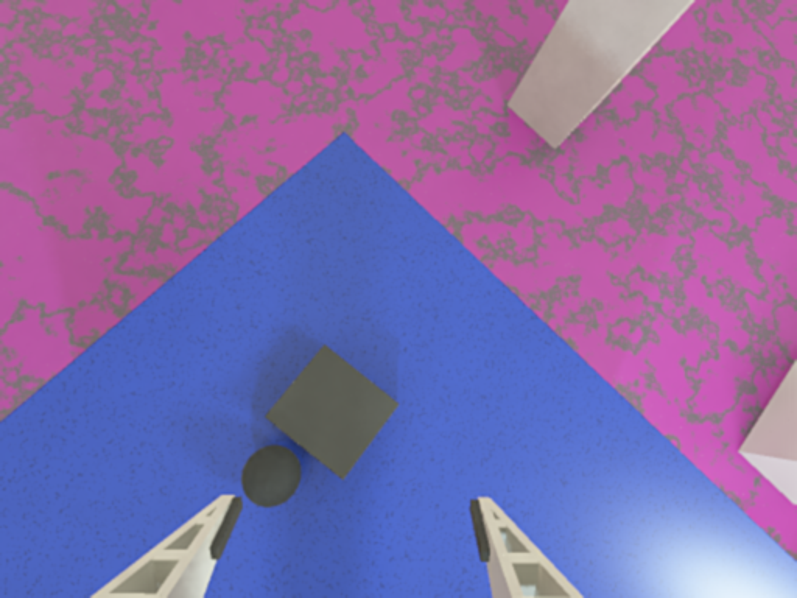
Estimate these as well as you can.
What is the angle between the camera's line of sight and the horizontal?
about 76 deg
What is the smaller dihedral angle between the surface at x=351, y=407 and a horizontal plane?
about 0 deg
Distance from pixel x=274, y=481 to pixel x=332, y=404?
about 3 inches
